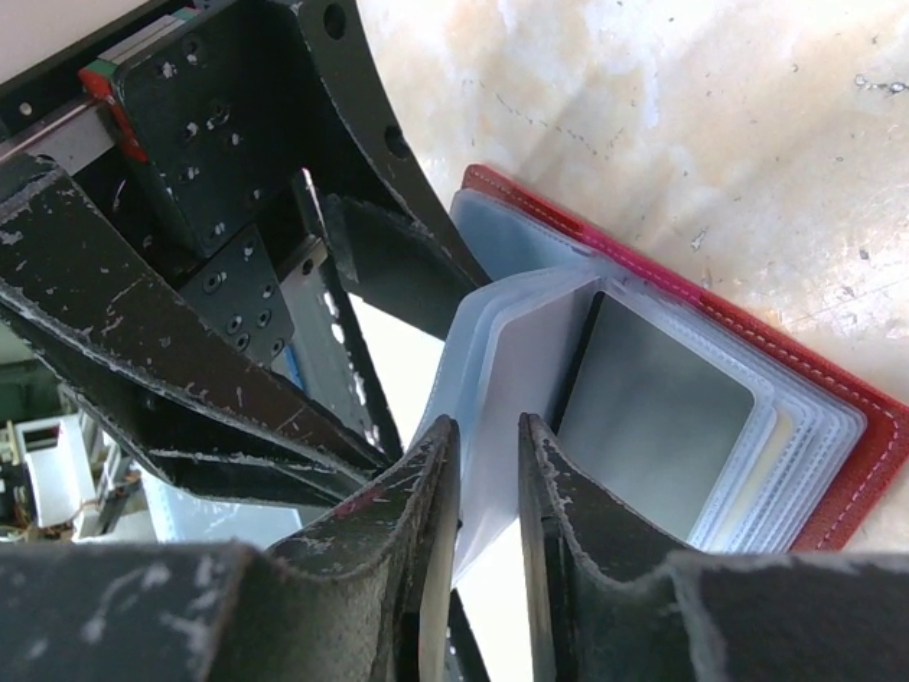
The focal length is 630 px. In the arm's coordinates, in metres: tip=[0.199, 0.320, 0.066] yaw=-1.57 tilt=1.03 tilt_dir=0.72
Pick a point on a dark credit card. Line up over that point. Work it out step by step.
Dark credit card: at (658, 408)
Where the gripper would land: (595, 397)
Gap right in the image ≈ 0.022 m
Gap up in the image ≈ 0.002 m
Image right, in the arm's axes = (cos(yaw), sin(yaw)) = (cos(-1.57), sin(-1.57)) = (0.001, -1.000)
Image up, in the arm's axes = (-sin(yaw), cos(yaw)) = (1.000, 0.001)
Move = gap right · image right + gap up · image up = 0.022 · (0.001, -1.000) + 0.002 · (1.000, 0.001) = (0.002, -0.022) m
Target = tip + move = (0.199, 0.320) + (0.002, -0.022) = (0.201, 0.298) m
Length of the move = √(0.002² + (-0.022)²) = 0.022 m
Lined up already (within 0.02 m)? 0.022 ≥ 0.02, so no
